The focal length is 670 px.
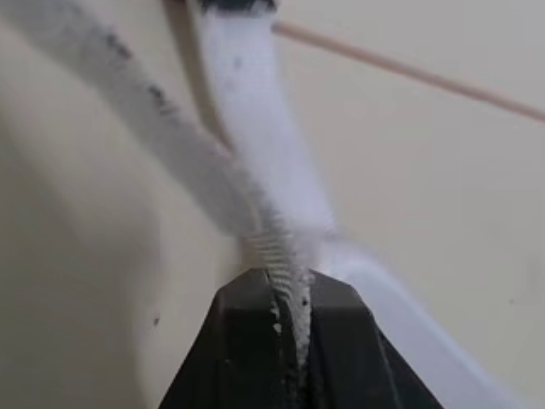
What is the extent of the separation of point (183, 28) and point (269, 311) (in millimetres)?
87

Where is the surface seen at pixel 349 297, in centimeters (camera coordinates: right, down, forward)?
(0.9, 1.1, 8.0)

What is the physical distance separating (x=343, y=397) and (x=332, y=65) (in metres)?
0.132

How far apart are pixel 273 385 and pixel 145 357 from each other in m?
0.050

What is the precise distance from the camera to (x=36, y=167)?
0.348 ft

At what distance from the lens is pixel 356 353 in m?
0.071

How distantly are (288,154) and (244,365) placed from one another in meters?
0.081

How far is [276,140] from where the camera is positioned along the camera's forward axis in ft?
0.472

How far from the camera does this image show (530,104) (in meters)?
0.303

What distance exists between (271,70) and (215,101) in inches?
0.64

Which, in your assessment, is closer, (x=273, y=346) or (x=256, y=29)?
(x=273, y=346)

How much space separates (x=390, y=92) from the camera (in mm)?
206

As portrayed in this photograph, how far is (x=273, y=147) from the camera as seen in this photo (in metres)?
0.143

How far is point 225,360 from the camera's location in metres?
0.069

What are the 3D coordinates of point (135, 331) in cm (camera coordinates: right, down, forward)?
(-2.3, 2.1, 11.1)

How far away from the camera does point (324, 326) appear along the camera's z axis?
0.244 ft

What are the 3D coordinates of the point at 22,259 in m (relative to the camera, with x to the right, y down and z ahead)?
(-0.038, 0.009, 0.100)

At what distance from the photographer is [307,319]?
0.076m

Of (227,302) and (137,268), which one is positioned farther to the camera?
(137,268)
